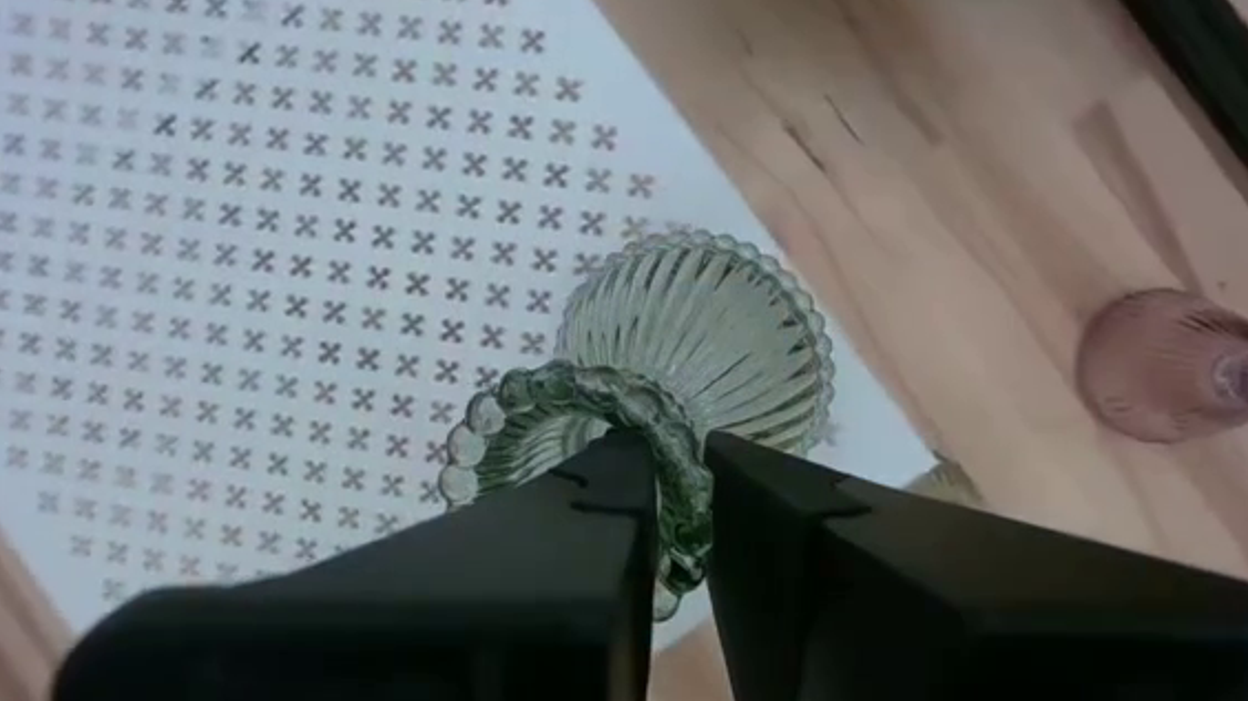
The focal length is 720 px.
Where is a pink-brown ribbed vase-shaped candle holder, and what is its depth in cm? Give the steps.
Pixel: (1189, 372)
Edge pixels: (1194, 297), (1194, 436)
Size in the image = 436 - 297 = 139 px
Physical size: about 6.1 cm
Distance = focal length * physical size / size in the image = 720 * 6.1 / 139 = 31.6 cm
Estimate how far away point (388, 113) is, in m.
0.195
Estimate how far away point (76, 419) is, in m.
0.207
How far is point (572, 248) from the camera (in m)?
0.192
